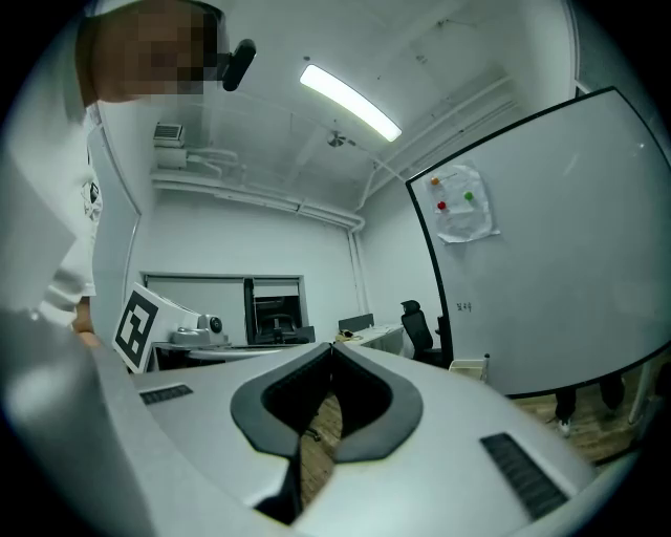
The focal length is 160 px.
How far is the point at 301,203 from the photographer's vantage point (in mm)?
2344

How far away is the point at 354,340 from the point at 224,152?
299.5 cm

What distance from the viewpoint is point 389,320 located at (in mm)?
2647

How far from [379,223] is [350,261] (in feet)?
3.037

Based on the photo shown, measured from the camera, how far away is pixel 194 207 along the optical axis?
1755mm

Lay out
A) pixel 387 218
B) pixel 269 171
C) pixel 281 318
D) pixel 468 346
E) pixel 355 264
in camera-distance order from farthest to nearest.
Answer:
1. pixel 355 264
2. pixel 387 218
3. pixel 269 171
4. pixel 281 318
5. pixel 468 346

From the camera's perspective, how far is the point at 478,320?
1.299ft

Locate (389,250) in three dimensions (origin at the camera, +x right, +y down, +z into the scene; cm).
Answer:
(99.9, -27.3, 276.6)

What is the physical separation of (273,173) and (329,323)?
2.720 m

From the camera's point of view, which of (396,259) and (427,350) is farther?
(396,259)

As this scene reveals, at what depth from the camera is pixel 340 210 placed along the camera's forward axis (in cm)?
279.8

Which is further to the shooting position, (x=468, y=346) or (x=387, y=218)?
(x=387, y=218)

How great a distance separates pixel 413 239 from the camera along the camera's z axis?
2.417 m

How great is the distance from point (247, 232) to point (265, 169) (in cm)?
115.0

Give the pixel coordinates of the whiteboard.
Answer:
(557, 261)

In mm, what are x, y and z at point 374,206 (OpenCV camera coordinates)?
(825, -1203, 3055)

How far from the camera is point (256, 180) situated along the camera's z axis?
2244 mm

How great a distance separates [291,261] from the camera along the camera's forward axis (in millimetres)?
2437
